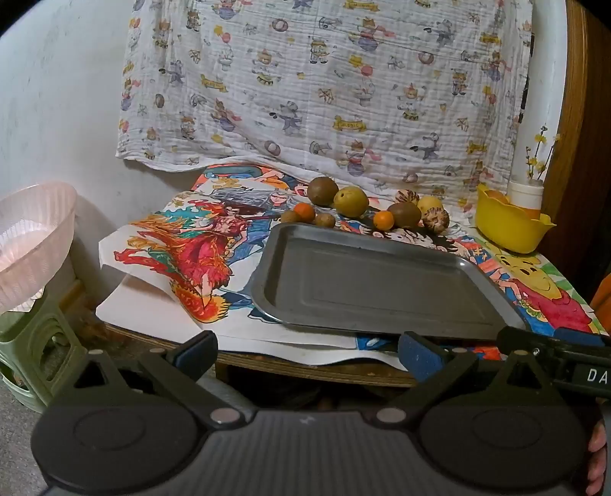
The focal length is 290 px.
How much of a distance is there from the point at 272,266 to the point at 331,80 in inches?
17.12

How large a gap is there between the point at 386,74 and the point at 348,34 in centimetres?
11.9

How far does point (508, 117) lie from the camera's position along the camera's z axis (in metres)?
0.490

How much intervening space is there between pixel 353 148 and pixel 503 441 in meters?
0.591

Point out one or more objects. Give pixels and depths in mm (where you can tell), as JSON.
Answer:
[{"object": "yellow bowl", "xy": [510, 225], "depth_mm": 466}, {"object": "yellow-green fruit", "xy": [351, 202], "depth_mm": 450}, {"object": "pink basket", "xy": [30, 237]}, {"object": "empty metal tray", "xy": [374, 289], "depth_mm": 297}, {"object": "green stool", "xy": [34, 355]}]

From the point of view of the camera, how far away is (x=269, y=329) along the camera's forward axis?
220 mm

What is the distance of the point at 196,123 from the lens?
1.795 feet

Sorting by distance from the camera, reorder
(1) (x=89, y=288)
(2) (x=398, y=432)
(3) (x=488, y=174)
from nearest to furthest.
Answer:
(2) (x=398, y=432) < (3) (x=488, y=174) < (1) (x=89, y=288)

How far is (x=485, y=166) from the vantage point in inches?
22.38

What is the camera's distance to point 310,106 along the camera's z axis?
517 mm

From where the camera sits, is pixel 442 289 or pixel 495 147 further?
pixel 495 147

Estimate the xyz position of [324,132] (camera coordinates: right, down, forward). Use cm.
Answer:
(3.3, -27.3, 54.3)

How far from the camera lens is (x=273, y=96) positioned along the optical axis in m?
0.512

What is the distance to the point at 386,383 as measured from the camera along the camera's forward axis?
0.687ft

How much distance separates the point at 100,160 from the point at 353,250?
2.462 ft

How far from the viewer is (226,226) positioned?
0.355 metres

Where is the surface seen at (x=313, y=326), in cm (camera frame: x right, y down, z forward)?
(0.4, 4.6, 21.0)
